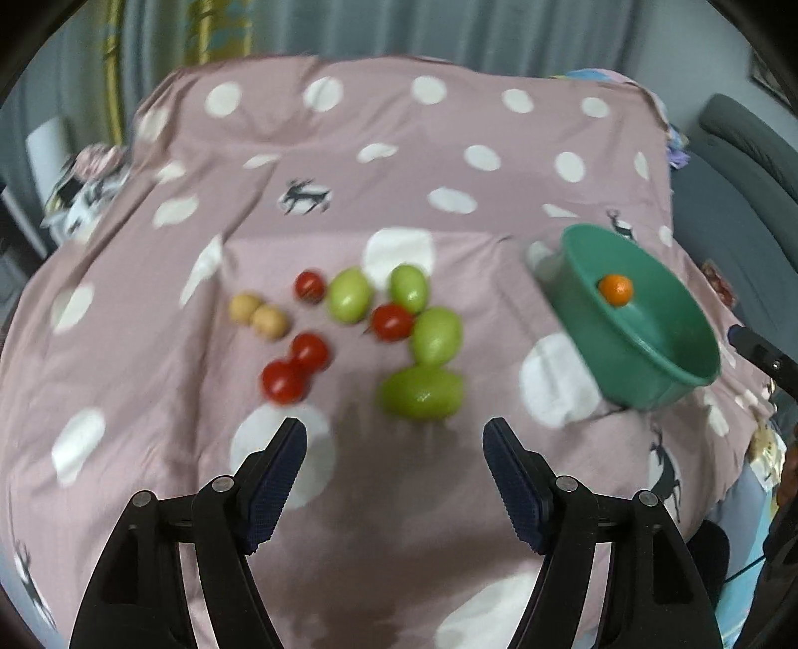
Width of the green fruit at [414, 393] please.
1.3 in

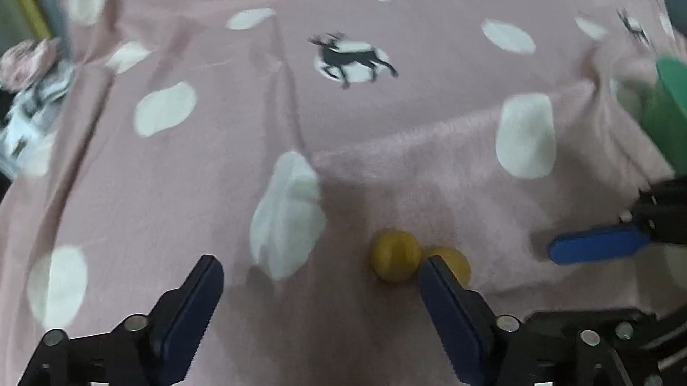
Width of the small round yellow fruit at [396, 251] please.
1.0 in

